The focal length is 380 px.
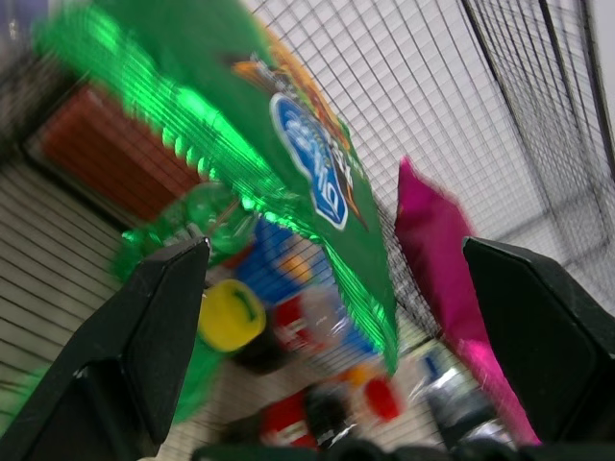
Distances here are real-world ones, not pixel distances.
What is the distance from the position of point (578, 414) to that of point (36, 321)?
30.0cm

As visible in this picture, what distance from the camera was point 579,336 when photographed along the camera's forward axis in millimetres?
64

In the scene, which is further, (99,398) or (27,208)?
(27,208)

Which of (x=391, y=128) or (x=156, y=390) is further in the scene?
(x=391, y=128)

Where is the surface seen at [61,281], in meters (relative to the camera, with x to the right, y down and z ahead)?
(-0.189, 0.038, 0.288)

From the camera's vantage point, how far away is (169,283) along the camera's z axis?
77mm

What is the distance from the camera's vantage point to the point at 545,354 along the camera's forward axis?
72mm

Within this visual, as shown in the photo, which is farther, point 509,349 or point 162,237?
point 162,237

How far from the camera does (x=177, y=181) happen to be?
354 millimetres

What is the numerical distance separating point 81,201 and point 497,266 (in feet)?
1.16

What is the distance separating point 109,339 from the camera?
0.06 m

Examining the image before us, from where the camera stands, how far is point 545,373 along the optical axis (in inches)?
2.85

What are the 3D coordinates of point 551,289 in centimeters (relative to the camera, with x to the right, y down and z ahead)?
(4.7, 1.1, 7.2)

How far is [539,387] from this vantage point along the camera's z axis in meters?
0.07

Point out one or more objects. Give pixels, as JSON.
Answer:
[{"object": "black wire rack", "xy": [453, 114]}, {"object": "green crisp bag", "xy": [280, 163]}]

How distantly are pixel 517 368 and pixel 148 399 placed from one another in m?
0.08

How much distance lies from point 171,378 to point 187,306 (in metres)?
0.02

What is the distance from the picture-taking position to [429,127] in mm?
569
